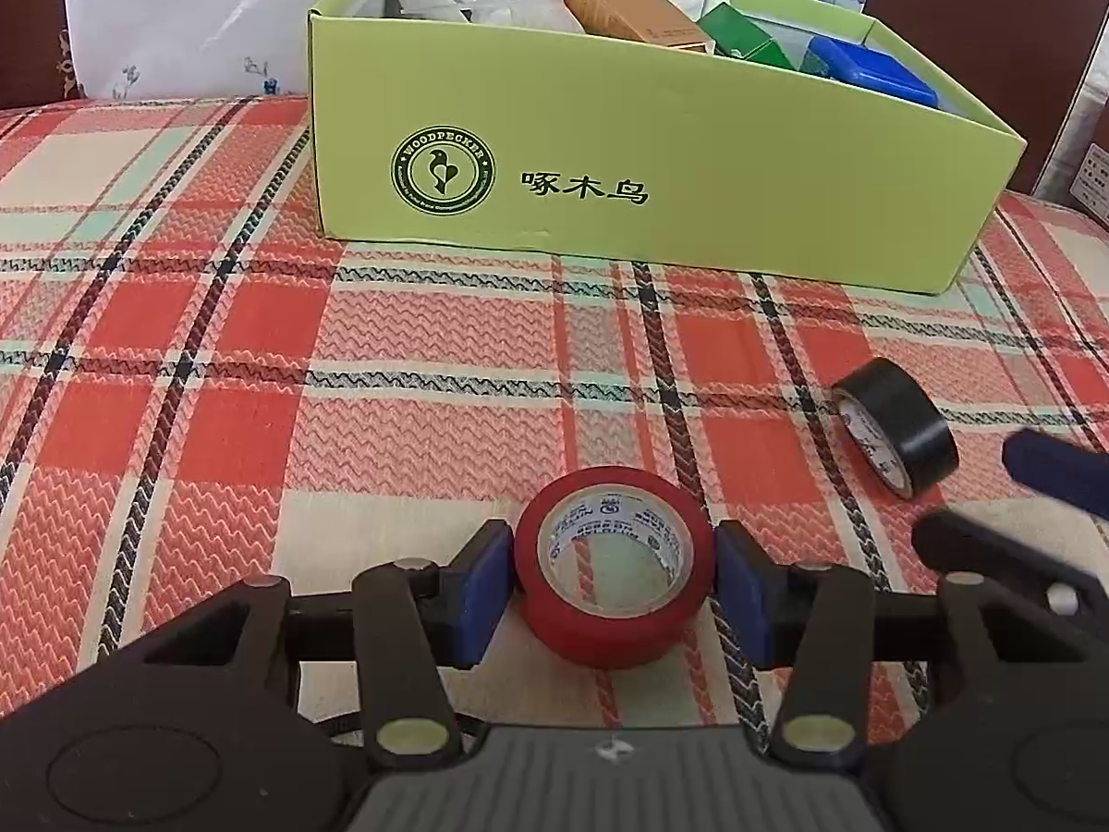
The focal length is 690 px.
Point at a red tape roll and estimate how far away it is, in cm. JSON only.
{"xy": [615, 500], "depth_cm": 15.4}
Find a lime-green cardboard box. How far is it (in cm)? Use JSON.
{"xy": [450, 133], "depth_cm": 21.5}
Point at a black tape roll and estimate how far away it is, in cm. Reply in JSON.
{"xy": [887, 412], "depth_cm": 19.9}
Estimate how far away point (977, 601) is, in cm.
8.6
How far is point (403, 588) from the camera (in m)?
0.096
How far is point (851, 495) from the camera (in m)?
0.202
